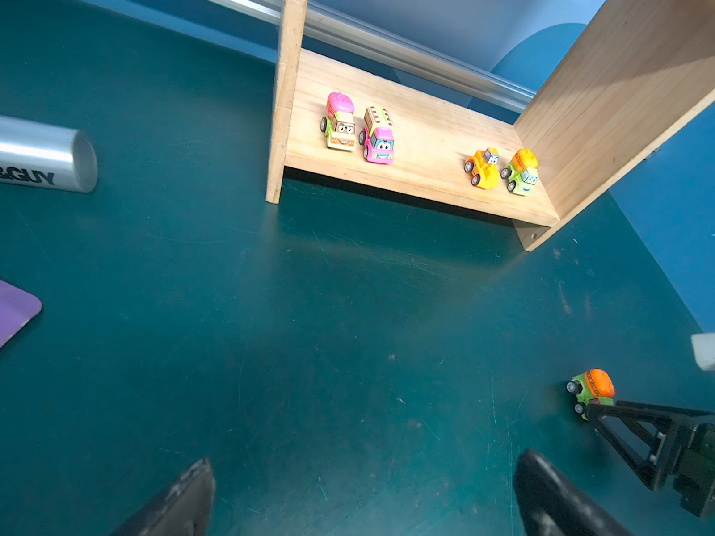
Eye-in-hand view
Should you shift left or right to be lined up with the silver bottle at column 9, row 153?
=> left
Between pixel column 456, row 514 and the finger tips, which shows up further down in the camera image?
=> pixel column 456, row 514
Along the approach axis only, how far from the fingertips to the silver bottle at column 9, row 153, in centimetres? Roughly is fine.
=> 18 centimetres
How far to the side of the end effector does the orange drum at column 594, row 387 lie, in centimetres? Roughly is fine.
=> 26 centimetres to the right
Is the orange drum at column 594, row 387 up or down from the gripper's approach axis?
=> down
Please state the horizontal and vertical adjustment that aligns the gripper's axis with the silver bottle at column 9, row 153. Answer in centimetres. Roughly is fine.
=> 25 centimetres to the left and 8 centimetres up
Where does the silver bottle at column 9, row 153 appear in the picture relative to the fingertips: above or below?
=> above
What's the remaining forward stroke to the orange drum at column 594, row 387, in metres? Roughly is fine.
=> 0.19 metres
